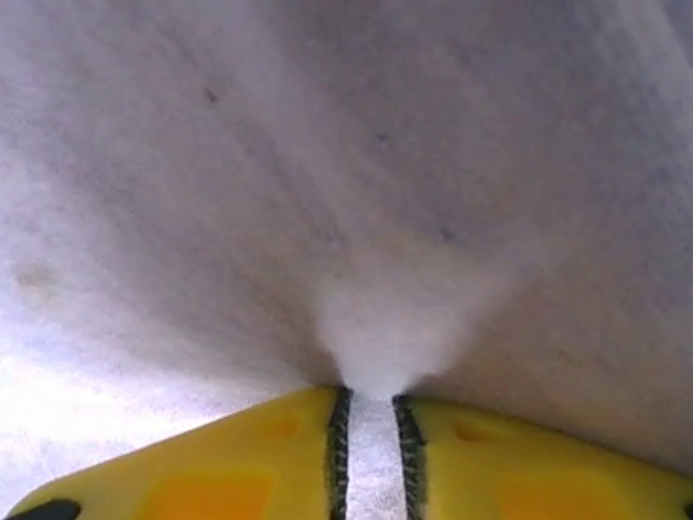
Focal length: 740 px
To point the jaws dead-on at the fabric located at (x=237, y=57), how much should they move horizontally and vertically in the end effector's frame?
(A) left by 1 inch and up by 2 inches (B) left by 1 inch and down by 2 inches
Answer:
A
